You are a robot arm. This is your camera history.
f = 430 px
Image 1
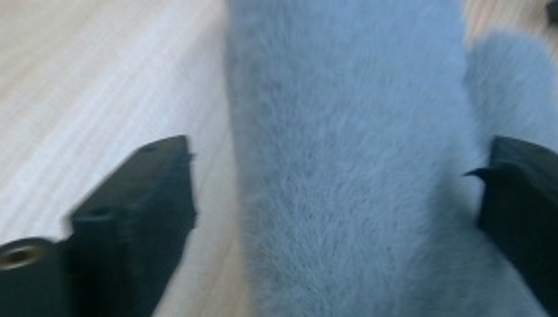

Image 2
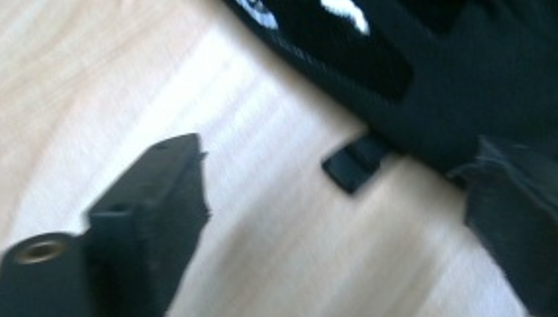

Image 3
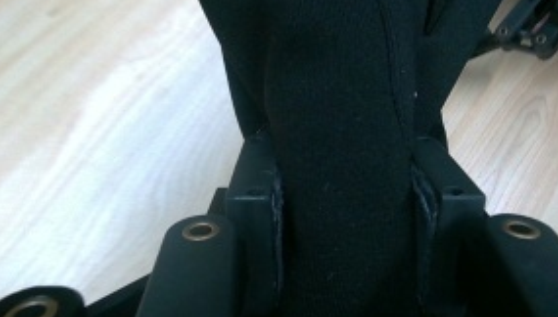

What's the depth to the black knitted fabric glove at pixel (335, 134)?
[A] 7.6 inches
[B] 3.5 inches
B

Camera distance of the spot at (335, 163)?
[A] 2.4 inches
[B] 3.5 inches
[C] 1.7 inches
B

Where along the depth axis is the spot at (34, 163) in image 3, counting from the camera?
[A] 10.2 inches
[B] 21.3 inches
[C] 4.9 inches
A

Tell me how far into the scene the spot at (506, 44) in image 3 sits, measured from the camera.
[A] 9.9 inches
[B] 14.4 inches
A

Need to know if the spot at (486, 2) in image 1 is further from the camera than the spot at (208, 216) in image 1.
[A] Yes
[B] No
A

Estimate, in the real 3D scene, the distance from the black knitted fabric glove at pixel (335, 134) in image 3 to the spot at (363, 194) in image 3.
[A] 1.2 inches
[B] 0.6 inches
B

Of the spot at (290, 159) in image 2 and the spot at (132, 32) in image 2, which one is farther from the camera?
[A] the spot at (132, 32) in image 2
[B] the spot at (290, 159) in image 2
A

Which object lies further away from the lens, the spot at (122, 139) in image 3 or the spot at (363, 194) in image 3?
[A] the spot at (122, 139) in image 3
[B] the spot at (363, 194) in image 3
A

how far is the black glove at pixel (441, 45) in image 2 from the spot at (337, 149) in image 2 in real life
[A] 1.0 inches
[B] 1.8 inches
B

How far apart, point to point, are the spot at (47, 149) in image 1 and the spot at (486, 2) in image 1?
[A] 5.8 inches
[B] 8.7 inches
B

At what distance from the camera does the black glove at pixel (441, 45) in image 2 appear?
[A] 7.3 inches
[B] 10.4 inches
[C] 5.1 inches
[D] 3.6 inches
C

